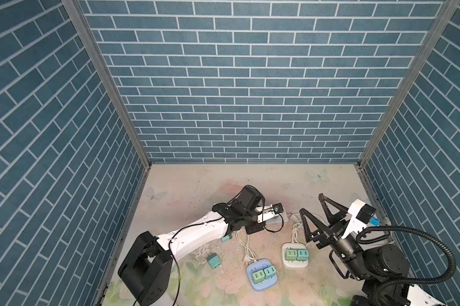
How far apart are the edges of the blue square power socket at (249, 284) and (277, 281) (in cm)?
10.5
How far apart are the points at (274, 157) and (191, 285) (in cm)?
75.8
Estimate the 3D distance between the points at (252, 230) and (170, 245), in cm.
34.5
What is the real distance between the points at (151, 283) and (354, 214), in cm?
44.1
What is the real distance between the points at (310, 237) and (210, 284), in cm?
48.6
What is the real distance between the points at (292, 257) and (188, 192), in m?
0.579
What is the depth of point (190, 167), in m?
1.235
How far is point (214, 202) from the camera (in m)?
1.073
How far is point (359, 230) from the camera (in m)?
0.509
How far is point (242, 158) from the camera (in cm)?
125.1
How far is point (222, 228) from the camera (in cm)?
58.1
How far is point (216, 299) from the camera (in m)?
0.804
